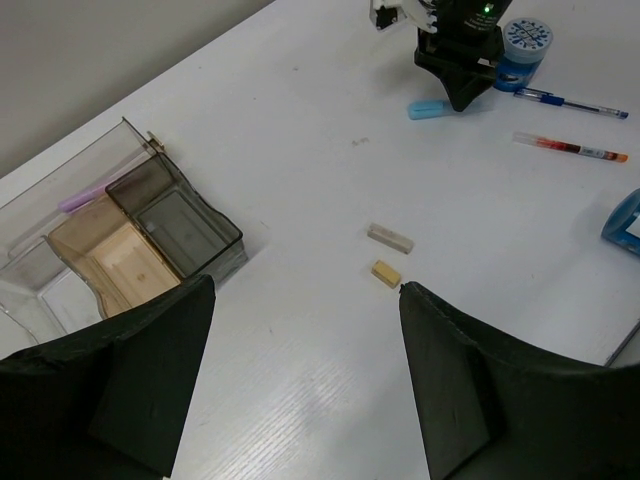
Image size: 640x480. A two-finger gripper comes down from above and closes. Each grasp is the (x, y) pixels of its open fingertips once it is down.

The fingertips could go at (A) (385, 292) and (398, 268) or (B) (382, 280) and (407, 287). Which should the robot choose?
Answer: A

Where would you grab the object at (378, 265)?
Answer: [[376, 287], [394, 265]]

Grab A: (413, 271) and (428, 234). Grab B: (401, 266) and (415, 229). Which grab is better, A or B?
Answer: B

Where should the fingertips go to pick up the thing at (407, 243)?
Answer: [[383, 252], [395, 227]]

